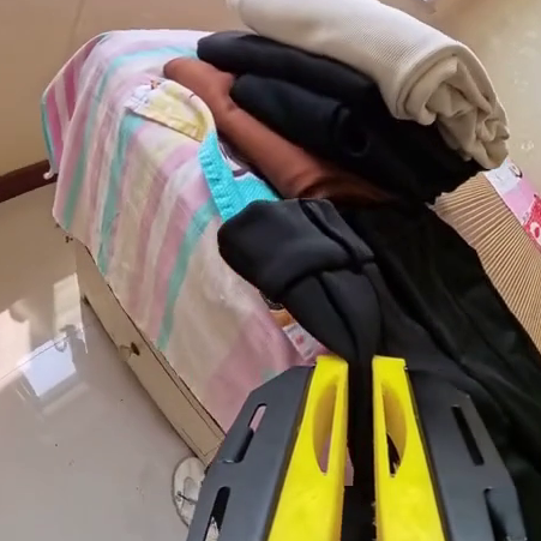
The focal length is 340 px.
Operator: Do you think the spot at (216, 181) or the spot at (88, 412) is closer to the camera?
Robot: The spot at (216, 181)
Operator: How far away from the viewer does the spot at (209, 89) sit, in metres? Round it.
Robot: 0.37 m
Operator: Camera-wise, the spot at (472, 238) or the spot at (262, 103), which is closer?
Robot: The spot at (262, 103)
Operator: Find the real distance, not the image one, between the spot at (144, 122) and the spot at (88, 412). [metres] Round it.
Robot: 0.67 m
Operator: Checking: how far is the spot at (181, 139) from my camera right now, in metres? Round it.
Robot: 0.34 m
